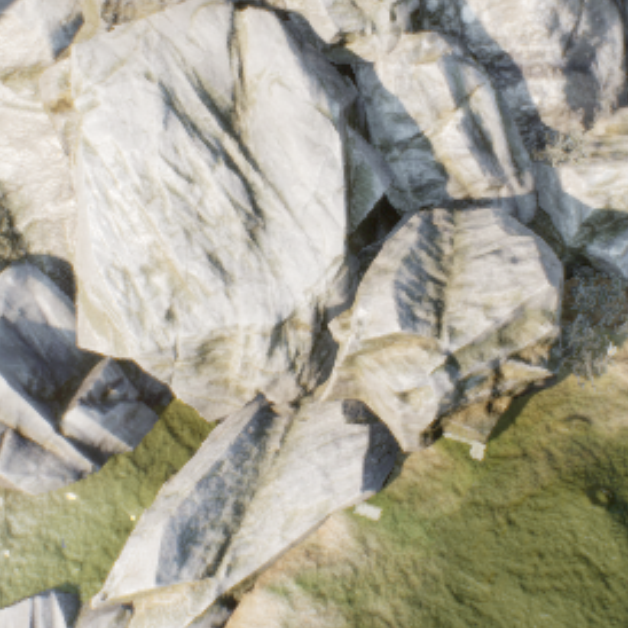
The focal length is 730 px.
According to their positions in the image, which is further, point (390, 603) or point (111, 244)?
point (111, 244)

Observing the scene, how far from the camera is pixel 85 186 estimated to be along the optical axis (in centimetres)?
1193

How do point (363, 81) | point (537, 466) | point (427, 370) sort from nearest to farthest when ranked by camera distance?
point (427, 370) → point (537, 466) → point (363, 81)

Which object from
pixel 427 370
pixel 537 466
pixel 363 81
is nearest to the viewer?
pixel 427 370

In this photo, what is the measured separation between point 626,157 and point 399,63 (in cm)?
420

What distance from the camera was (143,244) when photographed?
463 inches

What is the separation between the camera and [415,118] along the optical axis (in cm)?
1230

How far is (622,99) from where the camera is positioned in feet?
43.2

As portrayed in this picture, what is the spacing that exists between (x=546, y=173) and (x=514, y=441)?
480cm

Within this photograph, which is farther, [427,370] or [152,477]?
[152,477]

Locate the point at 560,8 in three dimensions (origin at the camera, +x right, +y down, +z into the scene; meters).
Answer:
(4.36, -5.45, 12.42)

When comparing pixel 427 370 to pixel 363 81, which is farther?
pixel 363 81

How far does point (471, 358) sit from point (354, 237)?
272 cm

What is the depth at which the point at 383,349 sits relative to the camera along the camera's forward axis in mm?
11120

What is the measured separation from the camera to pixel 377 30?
11994mm

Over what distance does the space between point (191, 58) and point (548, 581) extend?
965 cm

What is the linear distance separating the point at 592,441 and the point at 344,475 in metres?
3.81

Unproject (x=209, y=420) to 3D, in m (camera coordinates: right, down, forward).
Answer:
(-1.85, 1.80, 13.31)

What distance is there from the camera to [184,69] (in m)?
12.0

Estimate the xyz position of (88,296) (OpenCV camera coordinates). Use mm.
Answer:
(-3814, -360, 12455)

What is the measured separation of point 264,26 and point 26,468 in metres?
8.51

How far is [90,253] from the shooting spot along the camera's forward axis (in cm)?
1208

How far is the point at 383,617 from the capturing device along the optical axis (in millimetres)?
10678
